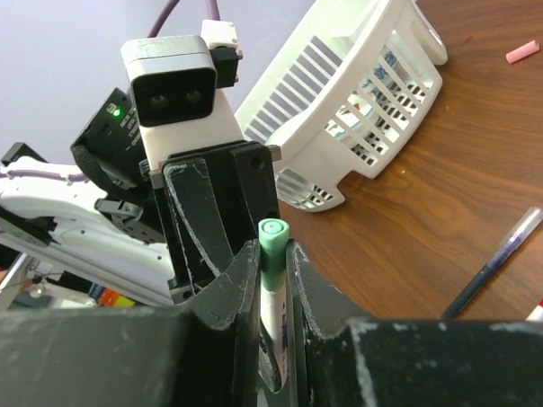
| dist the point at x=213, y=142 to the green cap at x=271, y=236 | 9.6 centimeters. |
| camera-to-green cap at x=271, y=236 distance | 13.6 centimeters. |
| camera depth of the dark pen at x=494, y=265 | 30.5 centimeters. |
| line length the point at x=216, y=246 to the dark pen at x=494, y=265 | 25.8 centimeters. |
